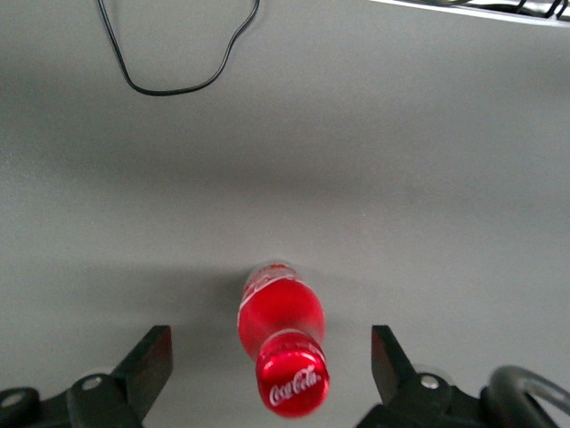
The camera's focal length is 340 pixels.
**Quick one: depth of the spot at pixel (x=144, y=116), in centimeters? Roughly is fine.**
Roughly 30 centimeters.

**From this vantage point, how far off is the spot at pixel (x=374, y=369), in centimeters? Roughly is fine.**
The spot at pixel (x=374, y=369) sits about 13 centimeters away.

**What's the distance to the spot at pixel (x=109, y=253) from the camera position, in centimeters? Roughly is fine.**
Depth: 29 centimeters.

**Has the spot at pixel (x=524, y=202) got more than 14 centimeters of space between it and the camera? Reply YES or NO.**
YES

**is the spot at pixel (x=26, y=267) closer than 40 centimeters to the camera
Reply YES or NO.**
YES

